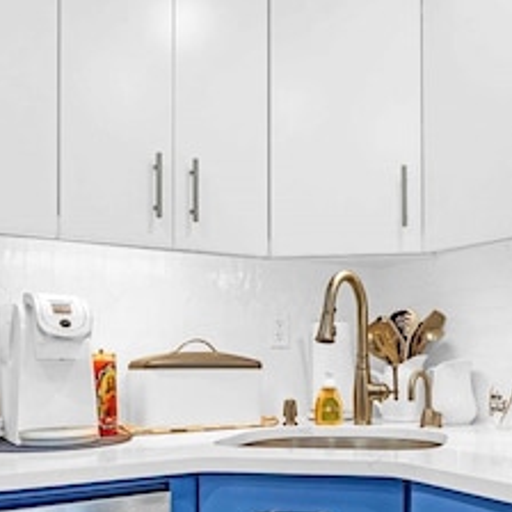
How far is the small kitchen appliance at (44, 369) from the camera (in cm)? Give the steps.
Opposite edges: (42, 293), (50, 444)
Actual span: about 36.3 cm
Span in pixels = sqrt((50 - 42)^2 + (444 - 293)^2) = 151 px
Focal length: about 780 px
Depth = focal length * actual span / span in pixels = 780 * 36.3 / 151 = 187.5 cm
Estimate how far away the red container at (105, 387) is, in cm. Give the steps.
Opposite edges: (104, 350), (106, 435)
Actual span: about 23.5 cm
Span in pixels = sqrt((106 - 104)^2 + (435 - 350)^2) = 85 px
Depth = focal length * actual span / span in pixels = 780 * 23.5 / 85 = 215.6 cm
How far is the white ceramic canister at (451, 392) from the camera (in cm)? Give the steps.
Opposite edges: (454, 360), (454, 426)
Actual span: about 19.3 cm
Span in pixels = 426 - 360 = 66 px
Depth = focal length * actual span / span in pixels = 780 * 19.3 / 66 = 228.1 cm
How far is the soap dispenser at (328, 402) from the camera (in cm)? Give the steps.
Opposite edges: (328, 373), (328, 425)
Actual span: about 15.8 cm
Span in pixels = 425 - 373 = 52 px
Depth = focal length * actual span / span in pixels = 780 * 15.8 / 52 = 237.0 cm
